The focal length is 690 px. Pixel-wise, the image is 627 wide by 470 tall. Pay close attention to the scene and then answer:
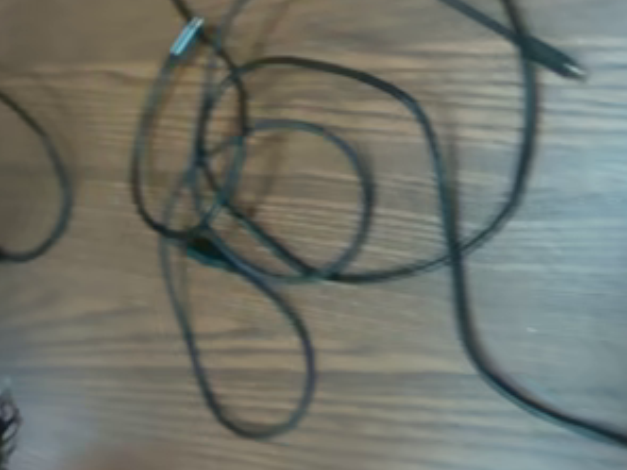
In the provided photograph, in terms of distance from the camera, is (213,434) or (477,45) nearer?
(477,45)

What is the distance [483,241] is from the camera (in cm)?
34.5

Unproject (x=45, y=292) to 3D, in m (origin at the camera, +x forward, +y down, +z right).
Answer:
(0.523, 0.041, -0.196)

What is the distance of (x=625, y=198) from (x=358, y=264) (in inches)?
5.67

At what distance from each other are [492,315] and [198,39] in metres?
0.25

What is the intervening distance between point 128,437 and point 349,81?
281 mm

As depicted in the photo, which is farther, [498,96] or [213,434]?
[213,434]

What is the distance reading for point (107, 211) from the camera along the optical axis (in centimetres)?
48.6

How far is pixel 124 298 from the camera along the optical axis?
479 millimetres

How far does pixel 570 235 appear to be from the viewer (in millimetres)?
322

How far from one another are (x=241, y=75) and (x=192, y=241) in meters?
0.11

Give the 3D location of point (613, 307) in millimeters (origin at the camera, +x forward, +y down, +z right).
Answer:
(314, 33, 139)

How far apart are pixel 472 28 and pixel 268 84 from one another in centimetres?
12.9

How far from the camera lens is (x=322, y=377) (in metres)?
0.40

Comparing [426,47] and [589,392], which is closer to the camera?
[589,392]

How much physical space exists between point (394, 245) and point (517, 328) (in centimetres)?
7.7

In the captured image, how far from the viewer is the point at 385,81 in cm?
34.1

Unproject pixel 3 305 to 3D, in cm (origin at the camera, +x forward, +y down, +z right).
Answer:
(54.9, 5.3, -23.7)

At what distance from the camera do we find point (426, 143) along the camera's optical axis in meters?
0.36

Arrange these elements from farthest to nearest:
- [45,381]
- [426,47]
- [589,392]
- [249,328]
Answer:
1. [45,381]
2. [249,328]
3. [426,47]
4. [589,392]

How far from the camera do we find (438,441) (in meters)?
0.36

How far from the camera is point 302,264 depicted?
0.40 meters

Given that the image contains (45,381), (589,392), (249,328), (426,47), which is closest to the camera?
(589,392)
